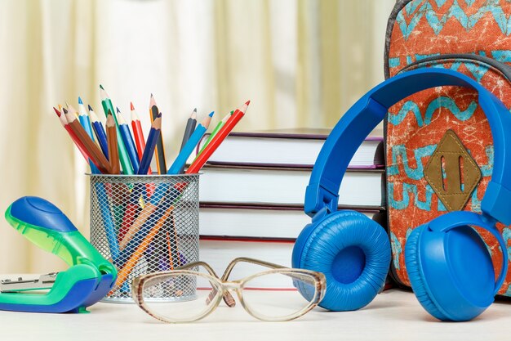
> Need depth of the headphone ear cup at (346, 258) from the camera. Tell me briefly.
Approximately 793 millimeters.
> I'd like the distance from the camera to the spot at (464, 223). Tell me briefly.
Around 722 millimeters.
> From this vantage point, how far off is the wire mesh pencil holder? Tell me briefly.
Roughly 833 millimeters.
